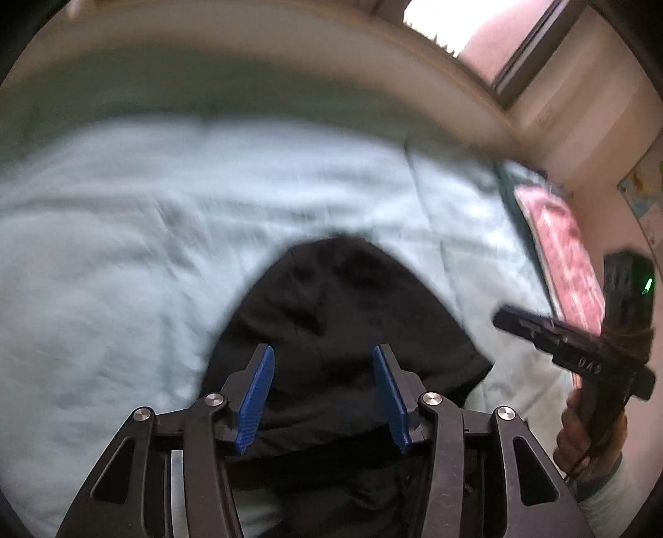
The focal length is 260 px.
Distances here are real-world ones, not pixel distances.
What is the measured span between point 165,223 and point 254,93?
1.010ft

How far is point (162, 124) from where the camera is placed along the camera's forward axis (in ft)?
0.888

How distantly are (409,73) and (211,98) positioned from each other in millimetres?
434

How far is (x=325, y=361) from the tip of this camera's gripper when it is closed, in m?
0.094

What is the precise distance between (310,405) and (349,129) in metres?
0.470

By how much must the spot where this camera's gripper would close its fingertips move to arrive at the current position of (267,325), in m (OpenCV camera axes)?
(-0.054, 0.006, 0.093)

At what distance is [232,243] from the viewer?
25.5cm

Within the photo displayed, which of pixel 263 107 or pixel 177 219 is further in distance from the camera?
pixel 263 107

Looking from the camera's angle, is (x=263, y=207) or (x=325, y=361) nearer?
(x=325, y=361)

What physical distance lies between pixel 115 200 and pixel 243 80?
0.321 m

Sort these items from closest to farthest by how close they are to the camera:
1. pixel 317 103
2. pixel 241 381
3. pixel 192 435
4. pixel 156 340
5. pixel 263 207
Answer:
1. pixel 192 435
2. pixel 241 381
3. pixel 156 340
4. pixel 263 207
5. pixel 317 103

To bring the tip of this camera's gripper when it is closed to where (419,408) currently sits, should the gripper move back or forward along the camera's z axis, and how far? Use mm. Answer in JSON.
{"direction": "back", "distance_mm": 58}

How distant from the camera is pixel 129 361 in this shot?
0.161m

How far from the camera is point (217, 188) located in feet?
0.891

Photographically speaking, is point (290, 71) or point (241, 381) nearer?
point (241, 381)

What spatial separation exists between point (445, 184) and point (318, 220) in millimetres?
372

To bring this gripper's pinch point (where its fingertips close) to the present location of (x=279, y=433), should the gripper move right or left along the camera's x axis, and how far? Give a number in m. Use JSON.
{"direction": "left", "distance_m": 0.040}

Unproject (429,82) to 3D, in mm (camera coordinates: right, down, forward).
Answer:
(247, -482, 443)

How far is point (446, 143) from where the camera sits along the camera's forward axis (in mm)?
567

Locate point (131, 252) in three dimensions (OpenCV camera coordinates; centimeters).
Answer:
(-19.3, -2.8, 19.7)

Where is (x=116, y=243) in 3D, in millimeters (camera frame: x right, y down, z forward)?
(-215, -37, 192)

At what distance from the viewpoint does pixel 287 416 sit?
0.631 feet

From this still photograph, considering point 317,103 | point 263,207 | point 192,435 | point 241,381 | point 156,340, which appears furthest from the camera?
point 317,103

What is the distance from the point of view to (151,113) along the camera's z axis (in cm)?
27.0

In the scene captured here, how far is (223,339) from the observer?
0.684ft

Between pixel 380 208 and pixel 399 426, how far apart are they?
360 mm

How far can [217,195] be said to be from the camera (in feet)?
0.877
